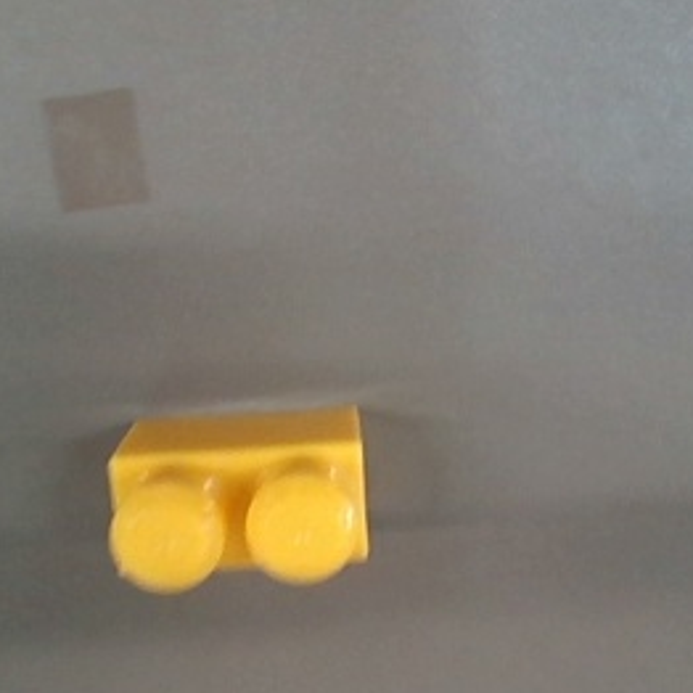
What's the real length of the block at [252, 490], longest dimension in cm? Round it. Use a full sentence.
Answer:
In the real world, the longest dimension of the block at [252, 490] is about 6 cm.
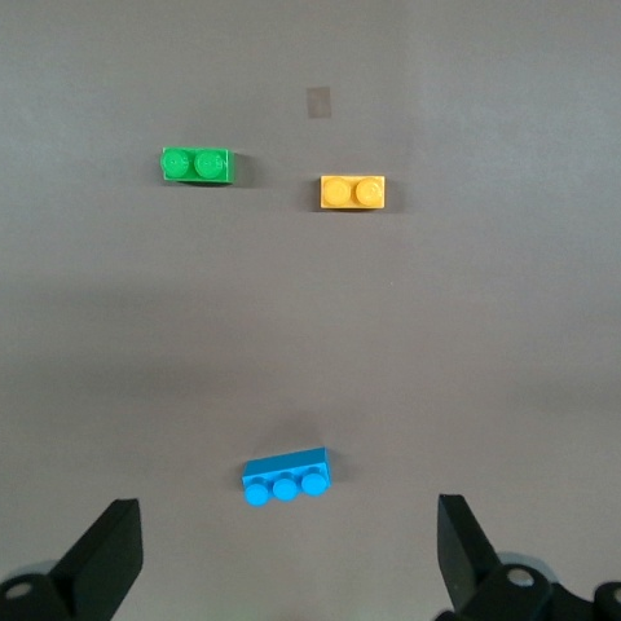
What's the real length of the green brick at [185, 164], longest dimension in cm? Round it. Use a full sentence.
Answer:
In the real world, the longest dimension of the green brick at [185, 164] is about 7 cm.
